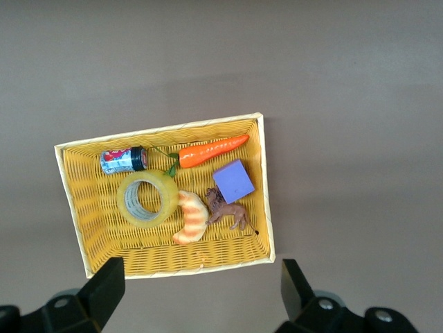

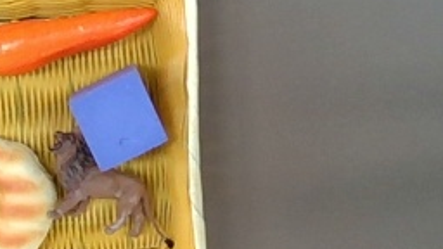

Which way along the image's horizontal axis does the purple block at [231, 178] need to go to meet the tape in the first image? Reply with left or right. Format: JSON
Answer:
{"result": "left"}
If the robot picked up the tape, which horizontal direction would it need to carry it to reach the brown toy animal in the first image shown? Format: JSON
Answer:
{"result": "right"}
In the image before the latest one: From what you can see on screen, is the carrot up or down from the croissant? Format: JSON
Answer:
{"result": "up"}
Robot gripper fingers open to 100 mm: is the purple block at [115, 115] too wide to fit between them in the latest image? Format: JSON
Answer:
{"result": false}
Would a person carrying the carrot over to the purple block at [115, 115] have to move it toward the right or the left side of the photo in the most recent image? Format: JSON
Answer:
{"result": "right"}
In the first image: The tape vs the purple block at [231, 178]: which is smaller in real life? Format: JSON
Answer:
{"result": "purple block"}
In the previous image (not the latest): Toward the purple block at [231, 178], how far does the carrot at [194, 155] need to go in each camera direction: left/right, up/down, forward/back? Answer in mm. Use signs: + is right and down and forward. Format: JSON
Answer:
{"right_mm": 70, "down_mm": 43, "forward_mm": -10}
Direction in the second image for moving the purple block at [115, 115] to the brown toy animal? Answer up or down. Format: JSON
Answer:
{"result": "down"}
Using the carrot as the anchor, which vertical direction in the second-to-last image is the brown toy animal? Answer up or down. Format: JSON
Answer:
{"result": "down"}
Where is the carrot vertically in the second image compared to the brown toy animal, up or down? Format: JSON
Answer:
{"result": "up"}
